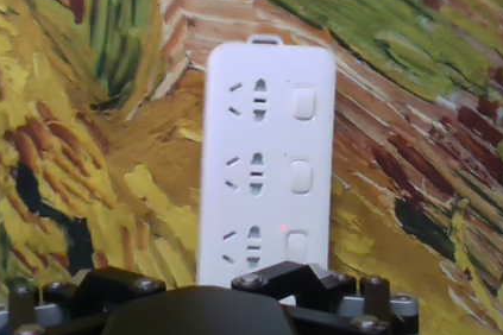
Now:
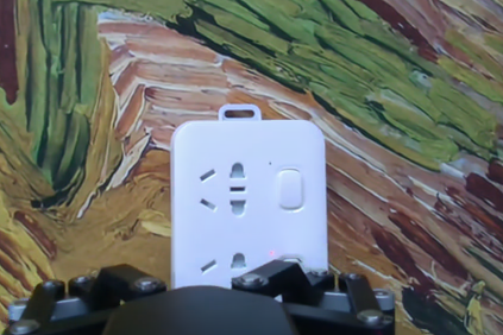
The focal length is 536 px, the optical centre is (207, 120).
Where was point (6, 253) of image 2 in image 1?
[68, 145]
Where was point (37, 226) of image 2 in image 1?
[94, 125]
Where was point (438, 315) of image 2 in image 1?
[425, 224]
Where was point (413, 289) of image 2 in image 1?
[404, 200]
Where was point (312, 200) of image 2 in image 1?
[321, 113]
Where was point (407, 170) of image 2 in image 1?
[407, 100]
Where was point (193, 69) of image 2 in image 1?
[228, 4]
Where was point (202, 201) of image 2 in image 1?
[230, 109]
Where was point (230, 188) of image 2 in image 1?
[253, 99]
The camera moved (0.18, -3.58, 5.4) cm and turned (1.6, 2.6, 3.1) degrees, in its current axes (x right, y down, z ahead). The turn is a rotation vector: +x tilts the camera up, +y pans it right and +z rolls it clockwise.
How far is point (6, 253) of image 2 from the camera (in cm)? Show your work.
Match in image 1: (68, 145)
Lens distortion: small
Without the rotation = (68, 145) rotated by (-1.6, -2.6, -3.1) degrees = (43, 169)
Parallax in y = 169 - 253 = -84 px
Pixels from centre = 169 - 120 = 49 px
Depth = (focal length * move down - pixels from centre * move ahead) / parallax = (536 * (-3.58) - 49 * 5.4) / (-84) = (-1918.88 - 264.6) / (-84) = -2183.48 / (-84) = 26.0 cm
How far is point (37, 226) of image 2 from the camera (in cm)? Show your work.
Match in image 1: (94, 125)
Lens distortion: small
Without the rotation = (94, 125) rotated by (-1.6, -2.6, -3.1) degrees = (69, 147)
Parallax in y = 147 - 226 = -79 px
Pixels from centre = 147 - 120 = 27 px
Depth = (focal length * move down - pixels from centre * move ahead) / parallax = (536 * (-3.58) - 27 * 5.4) / (-79) = (-1918.88 - 145.8) / (-79) = -2064.68 / (-79) = 26.1 cm
